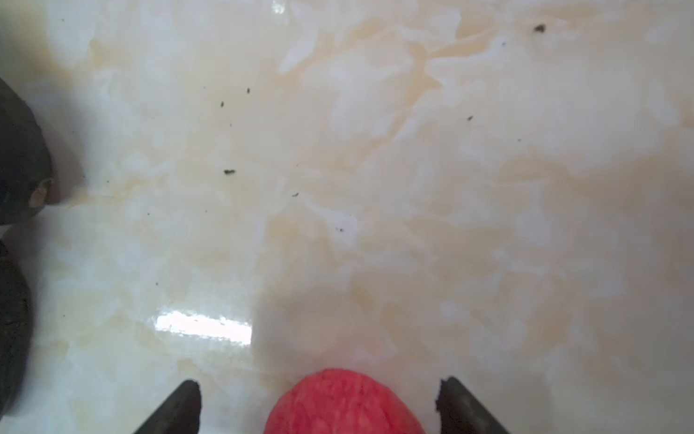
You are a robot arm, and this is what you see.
* **the spot at pixel (x=588, y=411) depth estimate (mm):** 122
* **range to the spot at pixel (x=69, y=55) (mm):** 122
* **range to the spot at pixel (x=5, y=47) (mm):** 122
